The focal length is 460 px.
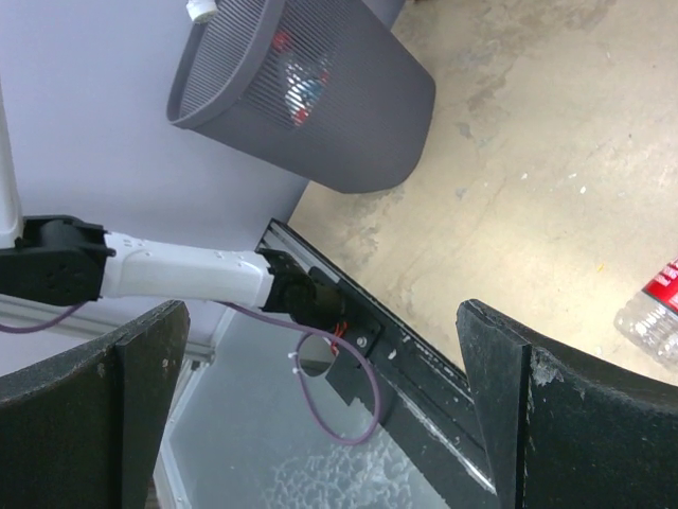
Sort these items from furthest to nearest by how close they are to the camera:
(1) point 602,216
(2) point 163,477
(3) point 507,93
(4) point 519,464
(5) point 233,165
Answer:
1. (2) point 163,477
2. (5) point 233,165
3. (3) point 507,93
4. (1) point 602,216
5. (4) point 519,464

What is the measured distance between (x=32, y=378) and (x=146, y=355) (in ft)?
0.11

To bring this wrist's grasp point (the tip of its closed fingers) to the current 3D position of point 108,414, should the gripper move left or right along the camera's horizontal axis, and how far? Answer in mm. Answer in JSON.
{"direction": "left", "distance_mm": 43}

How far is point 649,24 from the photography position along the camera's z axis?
1.576 ft

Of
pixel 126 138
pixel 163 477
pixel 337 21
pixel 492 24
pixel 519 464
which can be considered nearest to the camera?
pixel 519 464

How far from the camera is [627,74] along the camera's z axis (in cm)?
48.1

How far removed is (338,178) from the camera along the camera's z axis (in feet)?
2.24

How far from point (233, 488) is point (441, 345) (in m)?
0.45

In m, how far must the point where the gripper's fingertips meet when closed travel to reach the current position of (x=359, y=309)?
0.50

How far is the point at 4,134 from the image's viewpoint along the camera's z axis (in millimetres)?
384

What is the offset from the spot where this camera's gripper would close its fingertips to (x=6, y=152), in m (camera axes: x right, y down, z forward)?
(-0.283, -0.107, 0.237)

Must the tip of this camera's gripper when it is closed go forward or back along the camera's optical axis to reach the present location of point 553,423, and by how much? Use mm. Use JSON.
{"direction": "back", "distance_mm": 60}

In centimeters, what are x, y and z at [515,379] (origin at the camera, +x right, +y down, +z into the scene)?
(4.1, 2.9, 10.7)

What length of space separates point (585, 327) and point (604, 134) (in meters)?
0.20

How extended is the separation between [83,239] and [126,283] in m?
0.06

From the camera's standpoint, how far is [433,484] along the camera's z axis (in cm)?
48.8

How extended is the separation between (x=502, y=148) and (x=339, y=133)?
0.666 ft

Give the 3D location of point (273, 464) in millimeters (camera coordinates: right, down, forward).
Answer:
(-99, 318, 682)

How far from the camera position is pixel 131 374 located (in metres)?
0.11

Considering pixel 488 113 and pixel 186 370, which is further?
pixel 186 370

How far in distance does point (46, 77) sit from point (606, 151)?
71.7cm

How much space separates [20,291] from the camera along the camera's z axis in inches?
16.38

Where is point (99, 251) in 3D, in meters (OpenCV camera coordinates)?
(-0.239, -0.003, 0.447)

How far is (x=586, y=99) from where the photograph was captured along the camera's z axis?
507 mm

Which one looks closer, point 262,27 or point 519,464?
point 519,464

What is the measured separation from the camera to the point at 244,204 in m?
0.87

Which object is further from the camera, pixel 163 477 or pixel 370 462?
pixel 163 477
